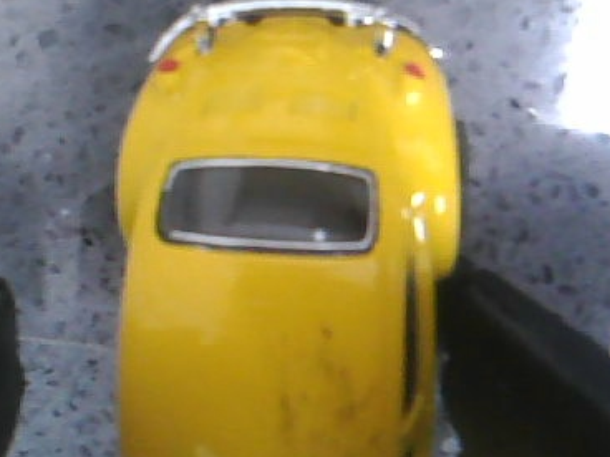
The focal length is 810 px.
The Euclidean distance from the surface at (x=483, y=375) to the surface at (x=45, y=267) measures 0.072 metres.
Straight-line distance, the surface at (x=587, y=308) to the surface at (x=156, y=40): 0.073 metres.
Going straight from the surface at (x=37, y=179) to the surface at (x=256, y=128) covers 0.052 metres.
Of the surface at (x=256, y=128) and the surface at (x=37, y=179), the camera is farther from the surface at (x=37, y=179).
The surface at (x=156, y=40) has a depth from the camera of 0.118 metres.
Of the two, the surface at (x=45, y=267) and the surface at (x=483, y=375), the farther is the surface at (x=45, y=267).
The distance from the camera to the surface at (x=529, y=159) comes out to 0.116 metres.
The surface at (x=587, y=308) appears at a camera distance of 0.122 metres.
